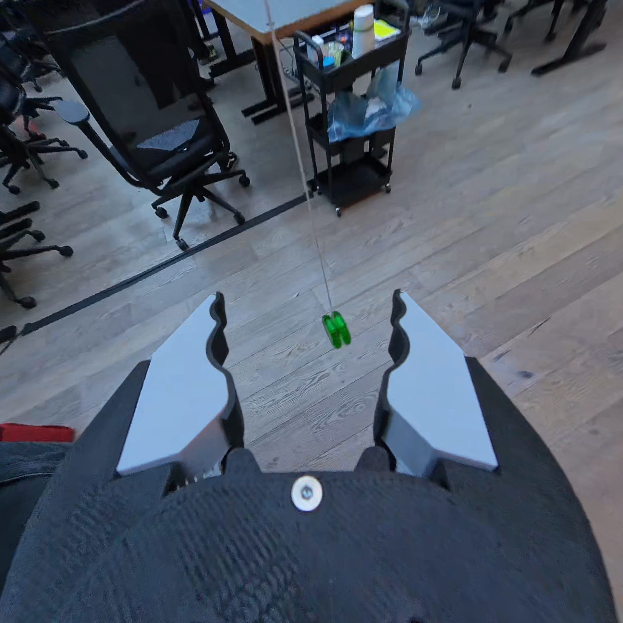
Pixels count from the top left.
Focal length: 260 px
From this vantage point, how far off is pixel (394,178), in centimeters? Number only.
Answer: 159
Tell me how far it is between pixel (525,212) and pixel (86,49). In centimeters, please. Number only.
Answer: 190
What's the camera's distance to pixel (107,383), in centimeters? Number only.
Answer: 124
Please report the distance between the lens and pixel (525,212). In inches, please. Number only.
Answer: 52
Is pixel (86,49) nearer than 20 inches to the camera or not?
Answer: no
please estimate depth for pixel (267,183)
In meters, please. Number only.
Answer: 1.77
